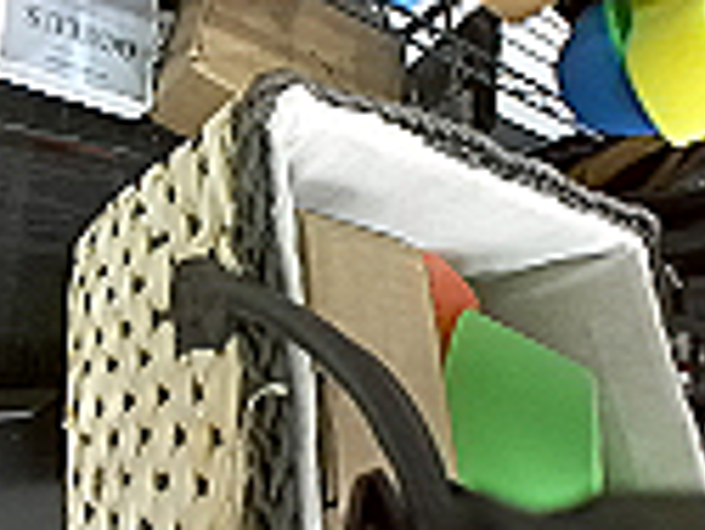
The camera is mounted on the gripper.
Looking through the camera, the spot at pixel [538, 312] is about 45.1 cm away.
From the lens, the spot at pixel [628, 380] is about 40.7 cm away.
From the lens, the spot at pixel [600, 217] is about 39.8 cm away.
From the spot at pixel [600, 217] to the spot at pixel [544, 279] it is 7.6 cm.
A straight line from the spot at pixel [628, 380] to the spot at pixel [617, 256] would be 9.7 cm long.
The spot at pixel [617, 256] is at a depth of 42.6 cm.
